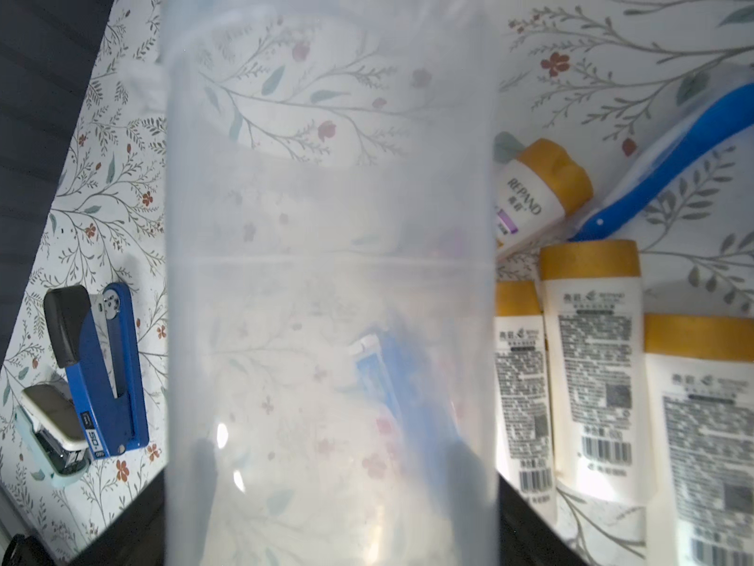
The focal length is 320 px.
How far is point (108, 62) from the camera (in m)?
0.365
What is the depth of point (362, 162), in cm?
24.8
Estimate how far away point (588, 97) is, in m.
0.189
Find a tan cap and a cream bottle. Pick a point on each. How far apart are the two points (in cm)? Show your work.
Tan cap: pixel (545, 158), depth: about 17.6 cm
Cream bottle: pixel (589, 272), depth: about 16.4 cm
Gap in the image plane: about 6.1 cm
Depth gap = 17.6 - 16.4 = 1.2 cm
Total distance = sqrt(gap in the image plane^2 + depth gap^2) = sqrt(6.1^2 + 1.2^2) = 6.2 cm
